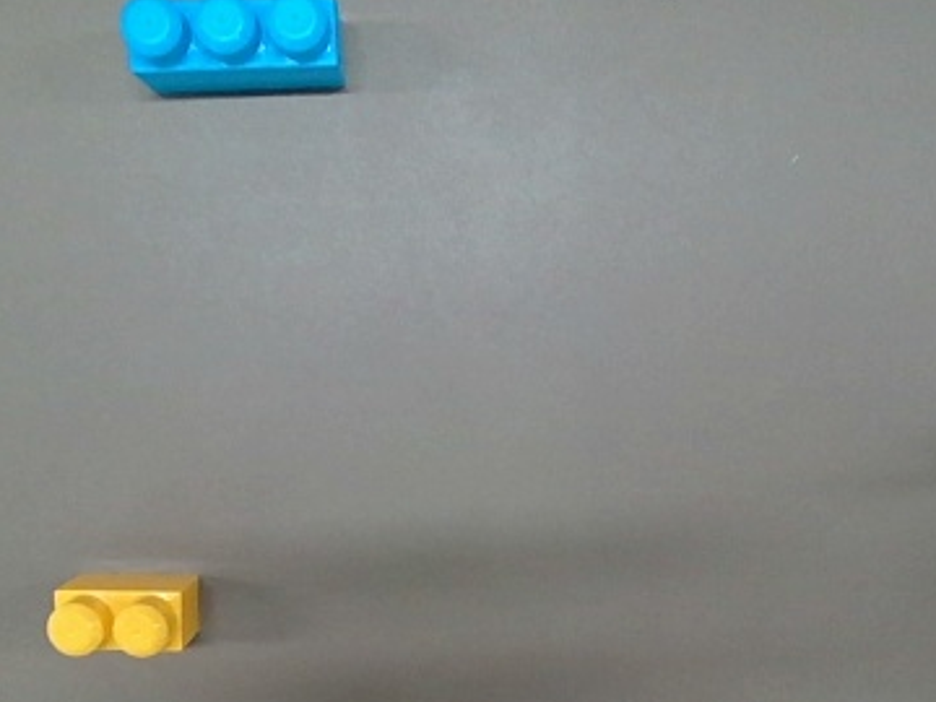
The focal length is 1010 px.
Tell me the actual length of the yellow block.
I make the yellow block about 7.0 cm.

